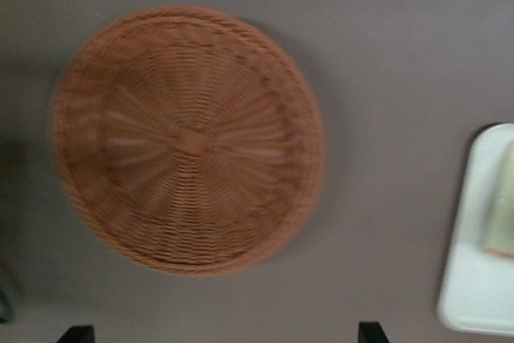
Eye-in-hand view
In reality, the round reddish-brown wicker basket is 29 cm wide.
